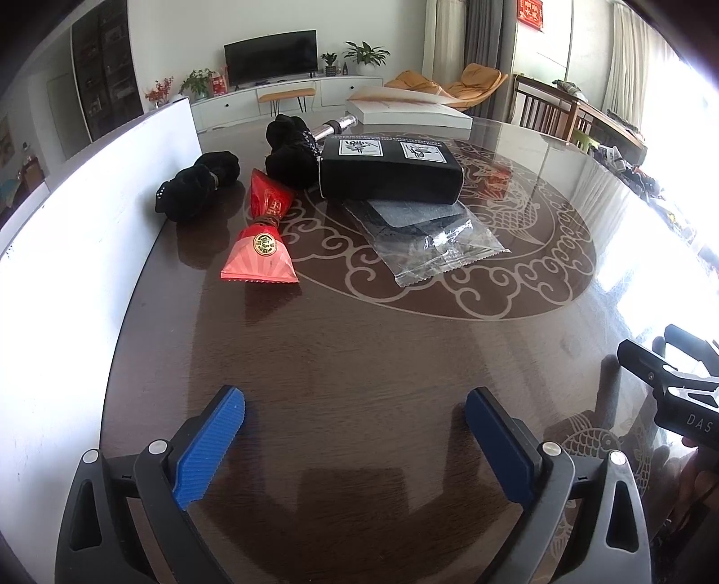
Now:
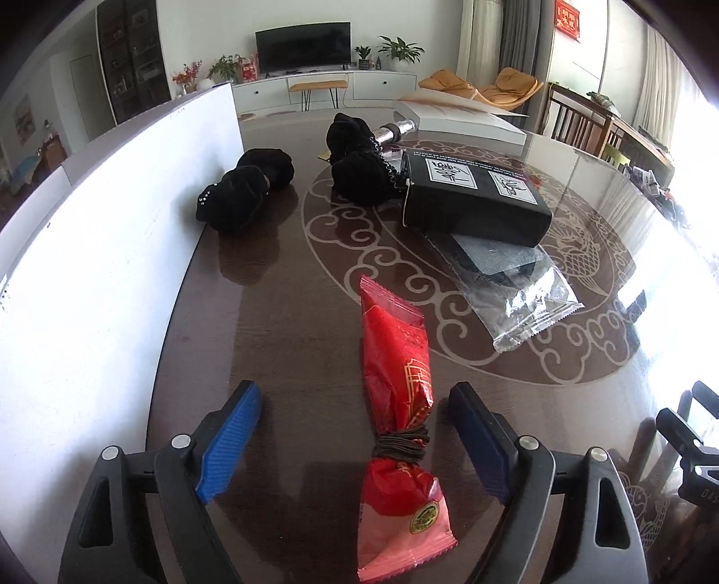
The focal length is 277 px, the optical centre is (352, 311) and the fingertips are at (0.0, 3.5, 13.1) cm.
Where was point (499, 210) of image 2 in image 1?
[409, 173]
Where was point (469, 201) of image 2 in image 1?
[377, 168]
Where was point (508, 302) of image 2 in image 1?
[413, 246]
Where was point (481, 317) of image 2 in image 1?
[386, 261]
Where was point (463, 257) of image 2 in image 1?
[374, 216]
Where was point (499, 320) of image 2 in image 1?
[402, 260]
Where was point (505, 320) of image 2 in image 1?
[408, 260]
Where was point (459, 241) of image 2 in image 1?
[374, 204]
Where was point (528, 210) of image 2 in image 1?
[436, 168]
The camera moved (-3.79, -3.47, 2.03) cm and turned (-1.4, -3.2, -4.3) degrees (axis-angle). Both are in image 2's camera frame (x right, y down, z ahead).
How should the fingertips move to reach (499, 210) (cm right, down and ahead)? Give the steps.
Same point in image 1: (409, 173)
Lens distortion: too large to triangulate
Depth ≈ 14.8 cm
Right of the camera ≈ 9.3 cm
Down from the camera ≈ -6.3 cm
Offset = (right, down, depth) - fingertips = (9.3, -6.3, 14.8) - (0.0, 3.5, 13.1) = (9.3, -9.8, 1.7) cm
Would closing now pinch that exact spot? no
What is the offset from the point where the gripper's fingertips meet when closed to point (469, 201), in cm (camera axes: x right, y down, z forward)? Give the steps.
Same point in image 1: (377, 168)
Lens distortion: too large to triangulate
Depth ≈ 14.7 cm
Right of the camera ≈ 7.1 cm
Down from the camera ≈ -6.6 cm
Offset = (right, down, depth) - fingertips = (7.1, -6.6, 14.7) - (0.0, 3.5, 13.1) = (7.1, -10.1, 1.6) cm
Would closing now pinch that exact spot? no
